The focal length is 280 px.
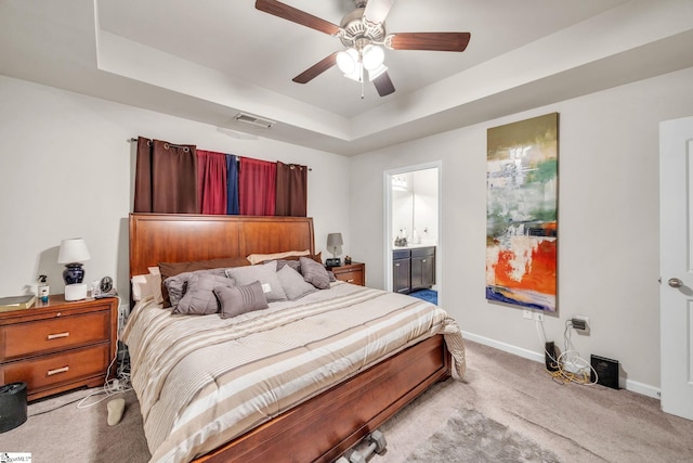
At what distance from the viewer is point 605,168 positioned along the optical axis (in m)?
2.49

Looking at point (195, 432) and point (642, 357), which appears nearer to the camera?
point (195, 432)

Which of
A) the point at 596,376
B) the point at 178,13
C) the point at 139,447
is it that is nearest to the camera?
the point at 139,447

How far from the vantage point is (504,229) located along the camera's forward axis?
9.99ft

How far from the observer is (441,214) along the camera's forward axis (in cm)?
364

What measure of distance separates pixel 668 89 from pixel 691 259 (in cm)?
133

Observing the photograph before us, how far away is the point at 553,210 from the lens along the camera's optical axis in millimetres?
2721

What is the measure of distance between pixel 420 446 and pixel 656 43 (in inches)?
120

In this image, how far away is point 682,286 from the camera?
2.03 m

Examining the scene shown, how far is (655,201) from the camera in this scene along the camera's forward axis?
2.27 meters

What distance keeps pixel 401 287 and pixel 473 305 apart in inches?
69.6

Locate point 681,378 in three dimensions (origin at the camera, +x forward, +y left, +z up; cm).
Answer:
(202, -240, -105)

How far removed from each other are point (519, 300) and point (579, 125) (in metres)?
1.78

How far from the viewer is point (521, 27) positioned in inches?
86.4

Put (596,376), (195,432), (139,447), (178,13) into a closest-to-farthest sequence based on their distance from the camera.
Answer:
(195,432) < (139,447) < (178,13) < (596,376)

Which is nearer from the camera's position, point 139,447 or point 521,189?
point 139,447

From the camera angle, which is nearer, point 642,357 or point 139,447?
point 139,447

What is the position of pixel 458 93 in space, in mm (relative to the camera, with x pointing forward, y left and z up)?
(2838, -1127, 1383)

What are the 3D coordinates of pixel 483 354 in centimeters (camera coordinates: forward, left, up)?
(302, -147, -131)

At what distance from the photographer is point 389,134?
12.3 feet

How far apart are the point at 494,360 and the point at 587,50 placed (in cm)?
279

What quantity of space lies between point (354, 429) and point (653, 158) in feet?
10.1

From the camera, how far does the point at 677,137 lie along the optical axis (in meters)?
2.04
